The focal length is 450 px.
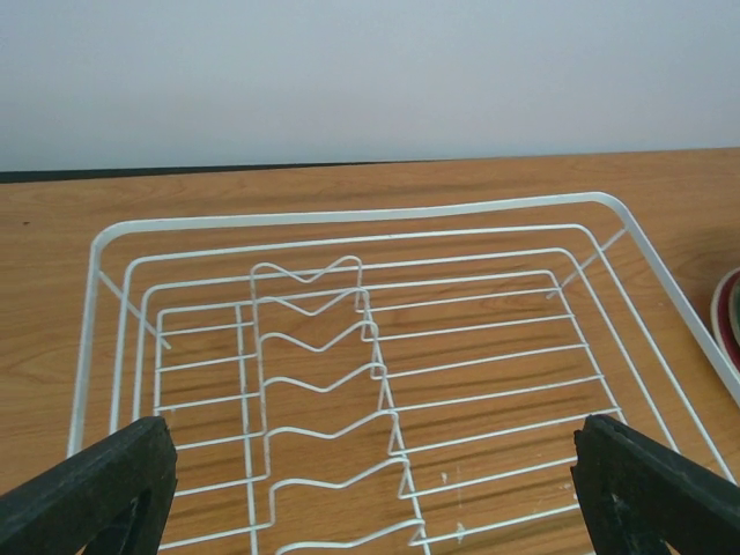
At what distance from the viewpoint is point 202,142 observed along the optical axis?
47.5 centimetres

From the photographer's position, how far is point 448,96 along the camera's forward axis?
483mm

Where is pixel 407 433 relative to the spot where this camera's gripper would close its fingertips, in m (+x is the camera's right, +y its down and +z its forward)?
(0.031, 0.088, 0.265)

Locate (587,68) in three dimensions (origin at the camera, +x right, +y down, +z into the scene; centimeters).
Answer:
(24.0, -22.7, 48.5)

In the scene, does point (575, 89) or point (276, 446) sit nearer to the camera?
point (276, 446)

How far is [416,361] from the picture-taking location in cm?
39.4

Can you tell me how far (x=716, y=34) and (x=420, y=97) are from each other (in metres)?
0.325

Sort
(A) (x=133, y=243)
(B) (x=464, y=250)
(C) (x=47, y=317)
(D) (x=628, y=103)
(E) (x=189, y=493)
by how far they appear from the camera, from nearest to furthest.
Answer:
(E) (x=189, y=493) < (C) (x=47, y=317) < (A) (x=133, y=243) < (B) (x=464, y=250) < (D) (x=628, y=103)

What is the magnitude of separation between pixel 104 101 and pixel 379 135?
275 mm

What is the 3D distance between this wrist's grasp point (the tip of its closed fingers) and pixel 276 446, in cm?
27.1

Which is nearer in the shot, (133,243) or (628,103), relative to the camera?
(133,243)

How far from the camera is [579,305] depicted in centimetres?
45.4

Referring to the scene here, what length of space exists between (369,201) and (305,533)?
0.316 meters

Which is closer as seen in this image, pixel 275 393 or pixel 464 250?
pixel 275 393

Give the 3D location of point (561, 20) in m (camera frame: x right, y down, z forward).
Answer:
(0.188, -0.249, 0.431)

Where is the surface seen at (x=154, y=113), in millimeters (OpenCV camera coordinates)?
(-206, -160, 435)

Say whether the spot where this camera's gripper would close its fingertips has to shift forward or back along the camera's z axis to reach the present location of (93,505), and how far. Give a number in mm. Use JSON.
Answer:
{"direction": "back", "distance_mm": 27}

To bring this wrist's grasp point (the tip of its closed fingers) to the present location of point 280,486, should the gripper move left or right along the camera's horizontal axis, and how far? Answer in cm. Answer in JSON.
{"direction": "left", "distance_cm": 6.3}

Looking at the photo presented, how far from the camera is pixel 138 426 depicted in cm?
8.5

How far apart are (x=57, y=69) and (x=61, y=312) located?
208mm

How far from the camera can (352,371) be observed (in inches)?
15.01

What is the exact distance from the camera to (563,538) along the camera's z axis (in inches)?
13.13

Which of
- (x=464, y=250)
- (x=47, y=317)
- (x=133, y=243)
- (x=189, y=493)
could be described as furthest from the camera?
(x=464, y=250)

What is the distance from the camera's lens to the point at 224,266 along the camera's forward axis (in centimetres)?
42.0

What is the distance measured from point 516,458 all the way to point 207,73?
0.428 meters

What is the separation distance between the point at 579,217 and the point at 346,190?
27.3 centimetres

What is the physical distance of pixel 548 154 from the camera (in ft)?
1.941
